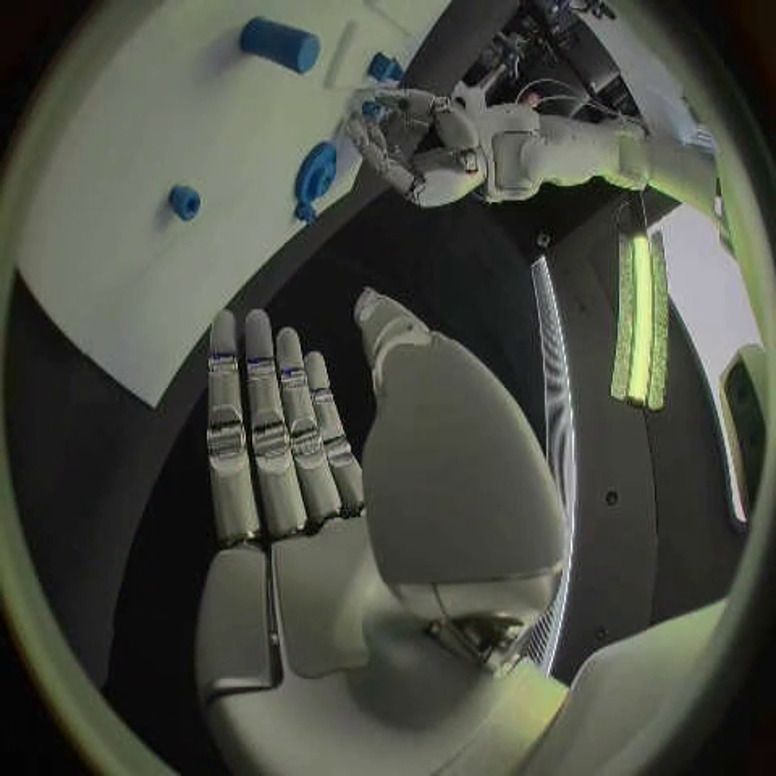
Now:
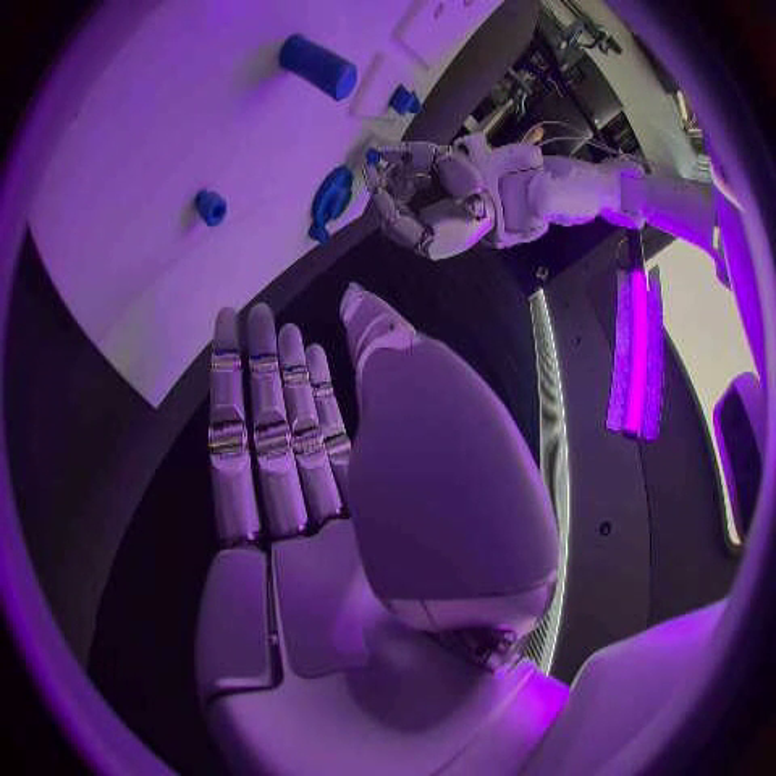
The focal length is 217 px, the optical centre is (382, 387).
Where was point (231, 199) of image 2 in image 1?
[204, 192]
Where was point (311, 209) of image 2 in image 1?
[295, 189]
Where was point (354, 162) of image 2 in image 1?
[337, 136]
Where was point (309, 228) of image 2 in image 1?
[295, 209]
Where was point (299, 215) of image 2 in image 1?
[284, 197]
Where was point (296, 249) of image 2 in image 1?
[283, 233]
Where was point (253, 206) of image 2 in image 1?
[229, 195]
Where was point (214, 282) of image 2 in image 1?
[197, 277]
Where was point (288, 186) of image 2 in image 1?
[266, 169]
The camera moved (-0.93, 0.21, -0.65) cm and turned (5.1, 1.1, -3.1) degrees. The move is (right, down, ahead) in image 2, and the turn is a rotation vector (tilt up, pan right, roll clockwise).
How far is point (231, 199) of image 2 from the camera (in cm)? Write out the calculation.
In image 1: (204, 192)
Lens distortion: too large to triangulate
Depth ≈ 9.9 cm
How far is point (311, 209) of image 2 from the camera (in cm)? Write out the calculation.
In image 1: (295, 189)
Lens distortion: too large to triangulate
Depth ≈ 19.9 cm
